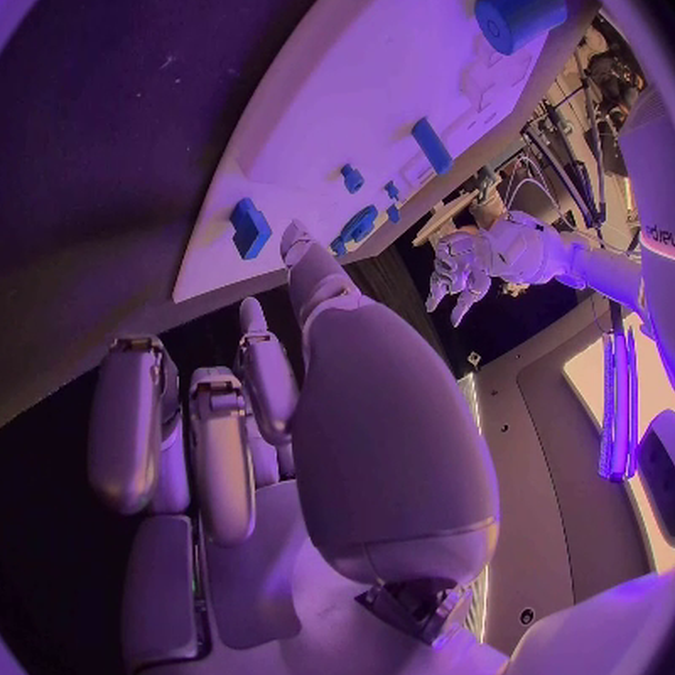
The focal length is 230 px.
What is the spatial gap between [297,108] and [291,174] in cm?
3.9

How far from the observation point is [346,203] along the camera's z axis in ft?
0.79

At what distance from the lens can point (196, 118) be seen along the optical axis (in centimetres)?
6.6

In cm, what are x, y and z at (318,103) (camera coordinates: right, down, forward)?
(-0.6, -8.3, 8.1)

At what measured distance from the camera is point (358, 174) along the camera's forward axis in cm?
14.1

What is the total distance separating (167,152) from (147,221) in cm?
3.5

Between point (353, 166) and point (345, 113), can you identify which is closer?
point (345, 113)

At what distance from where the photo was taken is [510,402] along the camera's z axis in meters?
1.97

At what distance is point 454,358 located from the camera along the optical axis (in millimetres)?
2997

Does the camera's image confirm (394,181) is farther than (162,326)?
Yes

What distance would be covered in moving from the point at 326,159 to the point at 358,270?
4.588ft

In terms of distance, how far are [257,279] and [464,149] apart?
1.231 ft

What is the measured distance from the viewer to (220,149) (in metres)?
0.09

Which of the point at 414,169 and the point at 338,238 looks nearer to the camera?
the point at 414,169

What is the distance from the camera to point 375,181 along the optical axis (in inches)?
9.22

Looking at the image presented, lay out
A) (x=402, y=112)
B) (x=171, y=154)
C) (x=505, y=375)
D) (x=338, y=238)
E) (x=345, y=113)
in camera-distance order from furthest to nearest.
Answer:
(x=505, y=375)
(x=338, y=238)
(x=402, y=112)
(x=345, y=113)
(x=171, y=154)

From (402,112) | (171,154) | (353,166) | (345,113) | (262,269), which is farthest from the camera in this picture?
(262,269)

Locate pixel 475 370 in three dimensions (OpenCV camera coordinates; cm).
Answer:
(195.3, 35.5, 291.4)

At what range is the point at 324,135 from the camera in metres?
0.10

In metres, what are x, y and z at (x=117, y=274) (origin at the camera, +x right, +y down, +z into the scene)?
(-0.125, -0.031, 0.091)

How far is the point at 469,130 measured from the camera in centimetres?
23.2

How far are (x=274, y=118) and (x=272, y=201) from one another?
7.1cm

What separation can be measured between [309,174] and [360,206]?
16.5 cm
